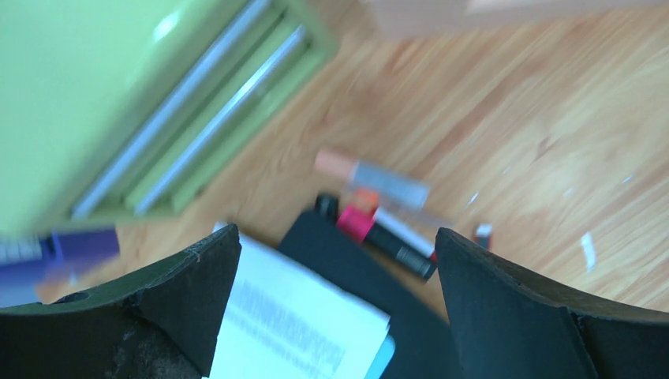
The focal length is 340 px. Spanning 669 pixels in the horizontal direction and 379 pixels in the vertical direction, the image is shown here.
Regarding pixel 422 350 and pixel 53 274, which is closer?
pixel 422 350

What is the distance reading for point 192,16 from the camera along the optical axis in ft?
0.673

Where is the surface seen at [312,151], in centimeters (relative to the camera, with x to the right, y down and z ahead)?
(-3.1, -4.4, 37.0)

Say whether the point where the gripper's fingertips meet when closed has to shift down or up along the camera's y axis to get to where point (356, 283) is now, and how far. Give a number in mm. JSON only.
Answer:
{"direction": "down", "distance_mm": 71}

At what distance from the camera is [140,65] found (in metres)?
0.212

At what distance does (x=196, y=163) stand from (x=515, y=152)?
322 mm

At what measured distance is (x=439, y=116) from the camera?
13.11 inches

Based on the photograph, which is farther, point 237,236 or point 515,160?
point 515,160

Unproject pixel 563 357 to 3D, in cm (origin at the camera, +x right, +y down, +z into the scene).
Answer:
(4.3, 3.2, 6.5)

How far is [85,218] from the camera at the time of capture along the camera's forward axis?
0.296 metres

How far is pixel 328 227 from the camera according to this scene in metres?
0.334

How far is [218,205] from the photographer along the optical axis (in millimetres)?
402

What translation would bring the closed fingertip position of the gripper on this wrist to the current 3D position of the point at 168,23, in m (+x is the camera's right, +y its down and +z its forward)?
(-0.102, -0.119, 0.054)

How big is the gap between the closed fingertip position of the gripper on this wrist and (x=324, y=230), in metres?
0.189

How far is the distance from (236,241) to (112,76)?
0.154 m

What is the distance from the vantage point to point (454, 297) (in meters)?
0.123

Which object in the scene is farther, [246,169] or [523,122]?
[246,169]

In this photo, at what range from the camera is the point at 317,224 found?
1.108 ft

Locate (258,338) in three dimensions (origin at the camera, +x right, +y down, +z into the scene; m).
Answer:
(-0.088, 0.156, 0.365)

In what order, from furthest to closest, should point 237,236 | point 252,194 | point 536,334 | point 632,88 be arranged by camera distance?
point 252,194 > point 632,88 > point 237,236 > point 536,334

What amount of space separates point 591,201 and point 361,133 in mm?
218

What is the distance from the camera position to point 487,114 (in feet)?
1.053

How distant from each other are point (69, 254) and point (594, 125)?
1.835ft

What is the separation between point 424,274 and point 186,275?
0.881 feet

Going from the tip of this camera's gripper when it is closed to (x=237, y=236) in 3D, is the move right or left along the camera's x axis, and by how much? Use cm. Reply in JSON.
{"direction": "left", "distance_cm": 4.2}

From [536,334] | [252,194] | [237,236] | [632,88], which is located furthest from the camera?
[252,194]

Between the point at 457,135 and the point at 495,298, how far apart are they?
26.0 cm
